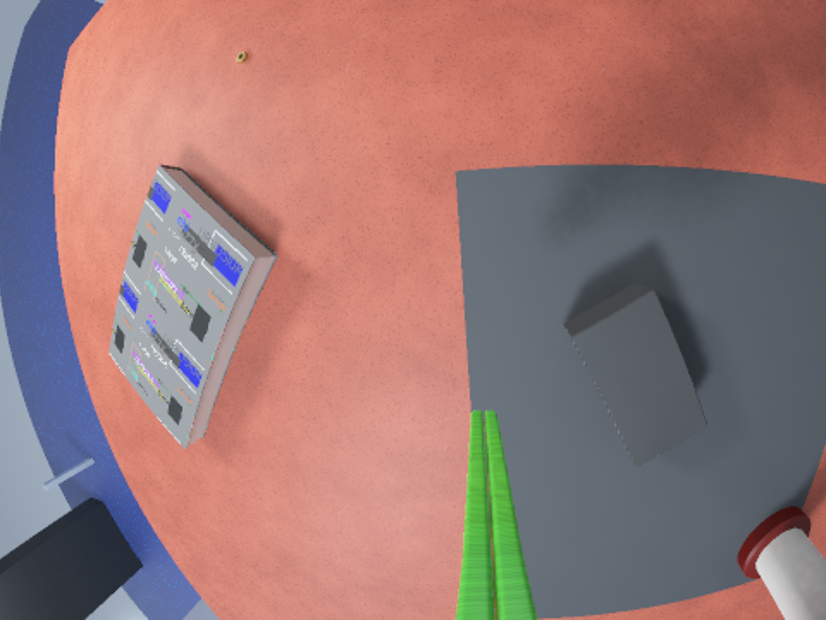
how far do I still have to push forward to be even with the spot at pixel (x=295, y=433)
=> ~8.5 cm
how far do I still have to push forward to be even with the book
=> ~11.2 cm
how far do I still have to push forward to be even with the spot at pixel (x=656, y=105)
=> ~14.2 cm
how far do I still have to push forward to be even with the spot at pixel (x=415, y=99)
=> ~16.5 cm
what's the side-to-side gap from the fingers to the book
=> Left by 23.8 cm
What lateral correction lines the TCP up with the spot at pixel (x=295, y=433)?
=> Left by 15.3 cm
